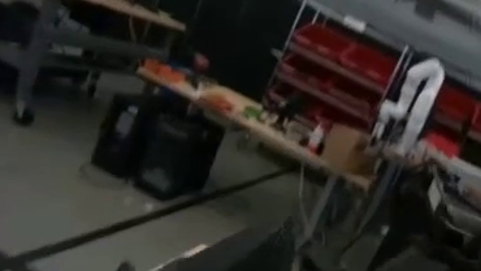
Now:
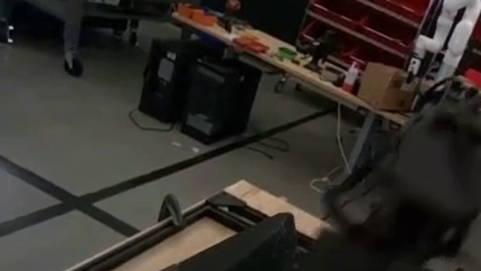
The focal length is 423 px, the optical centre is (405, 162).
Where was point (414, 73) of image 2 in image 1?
[377, 137]
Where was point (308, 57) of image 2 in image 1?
[274, 117]
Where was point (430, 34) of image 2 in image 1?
[395, 99]
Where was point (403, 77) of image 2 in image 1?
[367, 140]
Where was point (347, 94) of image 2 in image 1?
[311, 154]
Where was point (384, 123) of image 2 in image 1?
[346, 184]
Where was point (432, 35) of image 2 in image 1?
[396, 101]
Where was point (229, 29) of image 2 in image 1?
[196, 86]
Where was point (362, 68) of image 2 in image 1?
[327, 130]
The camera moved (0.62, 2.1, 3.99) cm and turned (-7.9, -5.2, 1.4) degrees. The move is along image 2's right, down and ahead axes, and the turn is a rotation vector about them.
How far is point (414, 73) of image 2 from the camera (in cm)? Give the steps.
Match in image 1: (377, 137)
Lens distortion: small
Corrected for the turn = (377, 137) rotated by (7.9, 5.2, -1.4) degrees = (414, 78)
Shift in y = 78 − 73 = 5 px, too small to triangulate
Depth by eye ≈ 282.0 cm
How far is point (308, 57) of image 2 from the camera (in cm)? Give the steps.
Match in image 1: (274, 117)
Lens distortion: small
Corrected for the turn = (274, 117) rotated by (7.9, 5.2, -1.4) degrees = (311, 61)
Shift in y = 61 − 57 = 4 px, too small to triangulate
Depth by eye ≈ 334.4 cm
